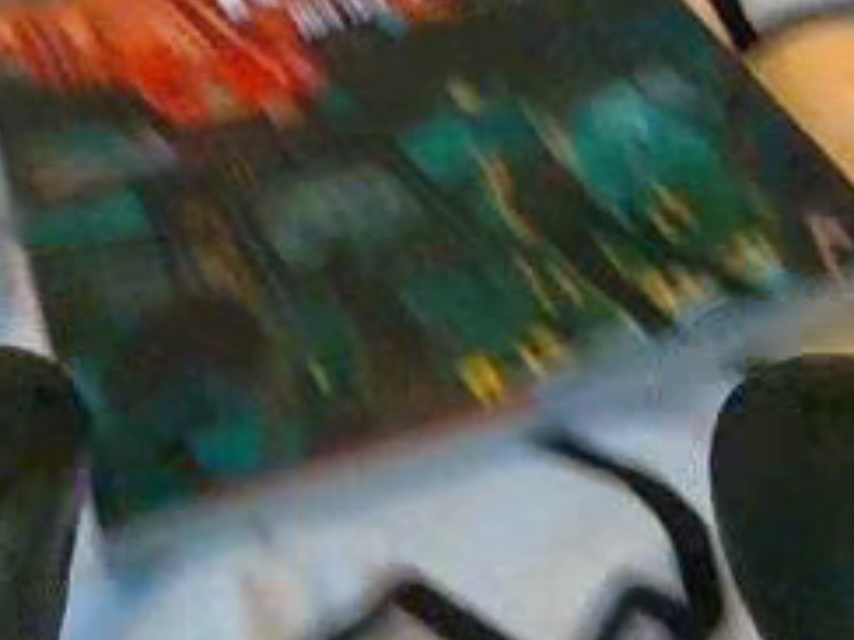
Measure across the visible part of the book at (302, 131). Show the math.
Actual size: about 13.7 cm
Endpoints: (19, 229), (681, 2)
Size in pixels = sqrt((681 - 19)^2 + (229 - 2)^2) = 700 px
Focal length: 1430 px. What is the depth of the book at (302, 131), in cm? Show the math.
Depth = focal length * actual size / size in pixels = 1430 * 13.7 / 700 = 28.0 cm
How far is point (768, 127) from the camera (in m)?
0.255
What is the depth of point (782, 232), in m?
0.237
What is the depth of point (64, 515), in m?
0.100
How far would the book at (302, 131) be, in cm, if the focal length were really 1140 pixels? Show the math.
Depth = focal length * actual size / size in pixels = 1140 * 13.7 / 700 = 22.3 cm
